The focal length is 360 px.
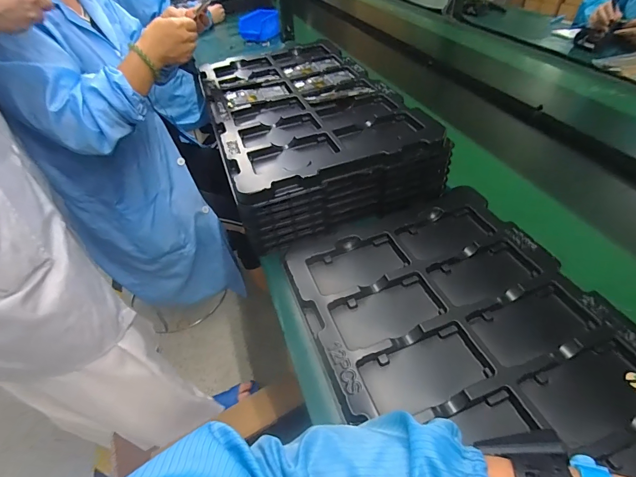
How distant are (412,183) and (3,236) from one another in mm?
641

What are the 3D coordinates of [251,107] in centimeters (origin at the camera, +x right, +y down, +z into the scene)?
(-12.9, -25.5, 69.6)

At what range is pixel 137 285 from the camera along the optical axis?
1.096 metres

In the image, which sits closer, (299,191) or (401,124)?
(299,191)

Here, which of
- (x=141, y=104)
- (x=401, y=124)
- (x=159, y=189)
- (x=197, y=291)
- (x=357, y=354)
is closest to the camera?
(x=357, y=354)

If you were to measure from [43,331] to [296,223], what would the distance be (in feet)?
1.576

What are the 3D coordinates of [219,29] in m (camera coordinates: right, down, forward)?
(-0.414, -0.881, 1.509)

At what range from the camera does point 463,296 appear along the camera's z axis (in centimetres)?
46.1

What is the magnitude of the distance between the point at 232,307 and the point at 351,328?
87.3 centimetres

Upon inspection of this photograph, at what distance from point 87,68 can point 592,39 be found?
1.350m

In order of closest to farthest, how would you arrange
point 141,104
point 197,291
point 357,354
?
point 357,354, point 141,104, point 197,291

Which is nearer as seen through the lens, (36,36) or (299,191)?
(299,191)

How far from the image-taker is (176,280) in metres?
1.053

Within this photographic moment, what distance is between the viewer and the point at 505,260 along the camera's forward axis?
503 millimetres

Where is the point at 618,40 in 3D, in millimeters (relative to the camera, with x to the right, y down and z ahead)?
(864, -568, 1026)

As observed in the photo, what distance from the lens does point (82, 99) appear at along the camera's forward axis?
651 mm

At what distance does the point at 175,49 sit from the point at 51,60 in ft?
0.718

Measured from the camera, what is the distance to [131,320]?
78.1cm

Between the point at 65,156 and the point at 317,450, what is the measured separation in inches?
33.45

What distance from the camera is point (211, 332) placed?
1269mm

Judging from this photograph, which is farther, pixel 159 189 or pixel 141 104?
pixel 159 189

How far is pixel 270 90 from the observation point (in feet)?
2.415

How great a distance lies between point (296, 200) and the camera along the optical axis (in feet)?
1.704
